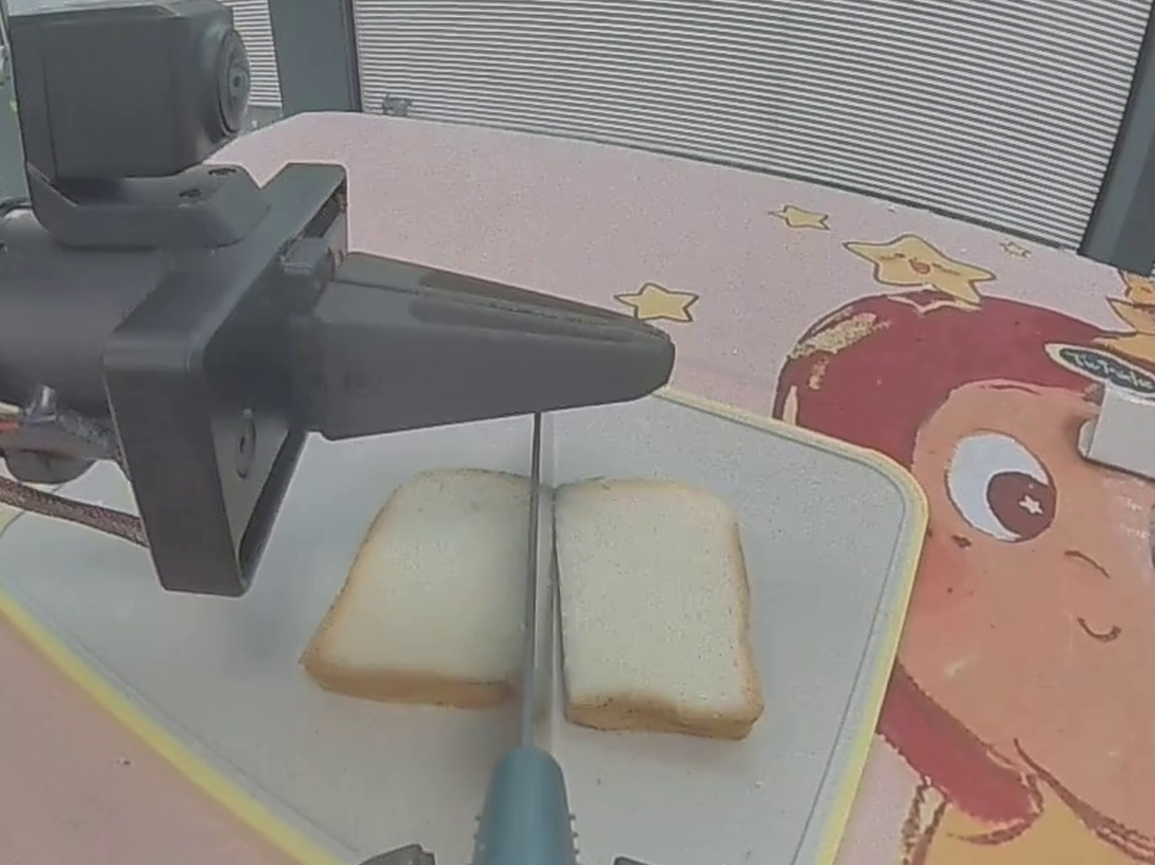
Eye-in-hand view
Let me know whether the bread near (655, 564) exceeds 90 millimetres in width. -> nope
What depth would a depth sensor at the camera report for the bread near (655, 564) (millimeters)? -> 193 millimetres
